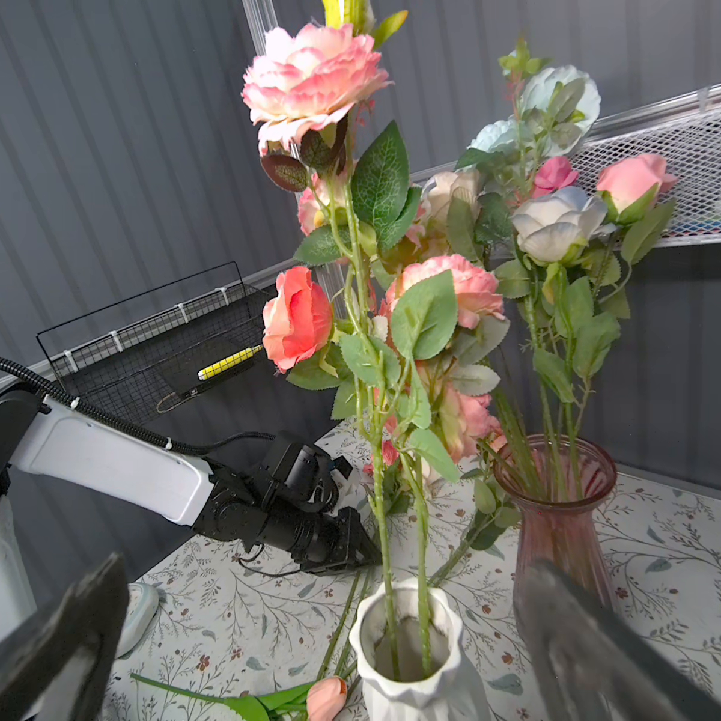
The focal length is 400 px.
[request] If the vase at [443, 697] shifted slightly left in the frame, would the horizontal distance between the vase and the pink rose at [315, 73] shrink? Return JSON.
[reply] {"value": "yes"}
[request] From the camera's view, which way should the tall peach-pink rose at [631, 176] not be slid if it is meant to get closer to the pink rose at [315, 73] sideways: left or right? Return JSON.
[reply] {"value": "right"}
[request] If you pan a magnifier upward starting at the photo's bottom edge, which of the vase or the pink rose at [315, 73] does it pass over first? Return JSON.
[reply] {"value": "the vase"}
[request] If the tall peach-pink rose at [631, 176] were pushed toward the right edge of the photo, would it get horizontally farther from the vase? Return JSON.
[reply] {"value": "yes"}
